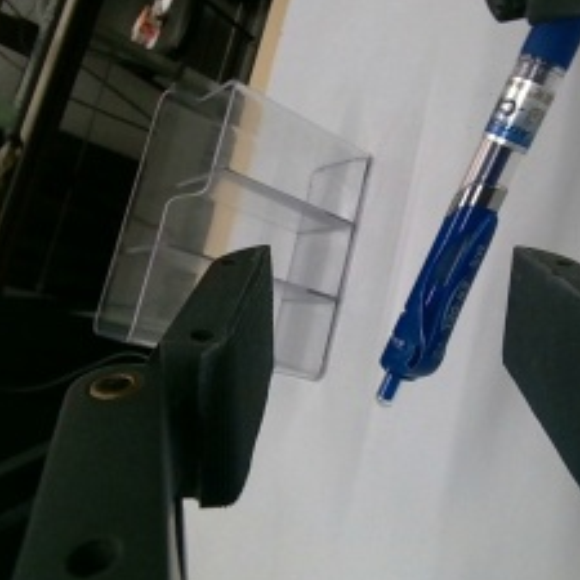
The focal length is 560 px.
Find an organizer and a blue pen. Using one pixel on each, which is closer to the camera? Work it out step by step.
Organizer: at (251, 179), depth ~ 26.2 cm
Blue pen: at (413, 351), depth ~ 14.4 cm
Comparison: 14.4 < 26.2
Answer: blue pen
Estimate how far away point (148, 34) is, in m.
1.89
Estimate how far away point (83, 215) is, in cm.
164.8
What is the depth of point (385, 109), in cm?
31.3
